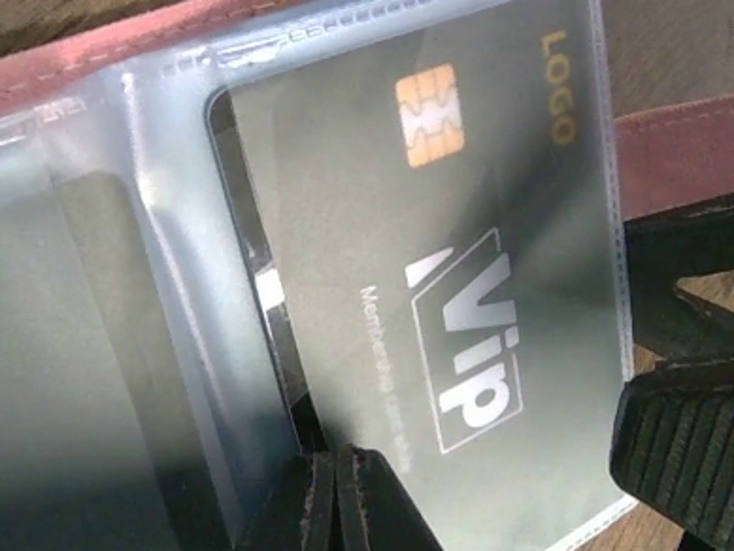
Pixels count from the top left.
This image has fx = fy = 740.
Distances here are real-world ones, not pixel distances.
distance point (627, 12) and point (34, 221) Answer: 117mm
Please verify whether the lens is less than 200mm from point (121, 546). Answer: yes
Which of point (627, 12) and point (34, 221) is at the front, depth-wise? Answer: point (34, 221)
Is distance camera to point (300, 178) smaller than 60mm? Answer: no
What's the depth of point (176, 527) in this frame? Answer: 80mm
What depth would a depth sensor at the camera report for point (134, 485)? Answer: 76mm
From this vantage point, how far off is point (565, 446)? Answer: 119mm
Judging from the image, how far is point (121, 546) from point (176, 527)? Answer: 6mm
